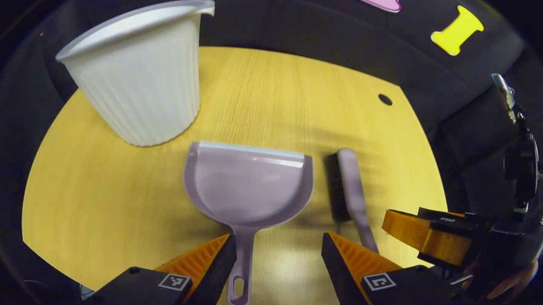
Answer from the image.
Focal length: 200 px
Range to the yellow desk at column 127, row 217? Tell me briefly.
The yellow desk at column 127, row 217 sits about 20.7 cm away.

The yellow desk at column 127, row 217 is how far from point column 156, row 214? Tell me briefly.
About 4.9 cm, straight-line.

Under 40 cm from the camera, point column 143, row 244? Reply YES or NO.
YES

